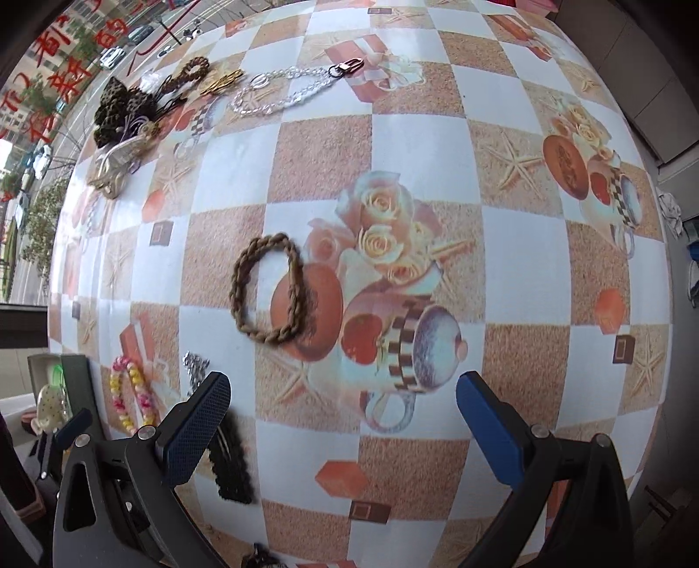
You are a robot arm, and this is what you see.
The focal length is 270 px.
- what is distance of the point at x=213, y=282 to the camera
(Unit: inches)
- 6.3 inches
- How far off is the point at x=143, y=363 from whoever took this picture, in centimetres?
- 16.8 centimetres
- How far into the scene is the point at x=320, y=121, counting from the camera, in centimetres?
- 15.4 centimetres
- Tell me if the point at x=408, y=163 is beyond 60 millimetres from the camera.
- yep
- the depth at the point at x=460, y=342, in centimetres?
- 13.1 centimetres
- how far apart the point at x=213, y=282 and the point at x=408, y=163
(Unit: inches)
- 5.6 inches
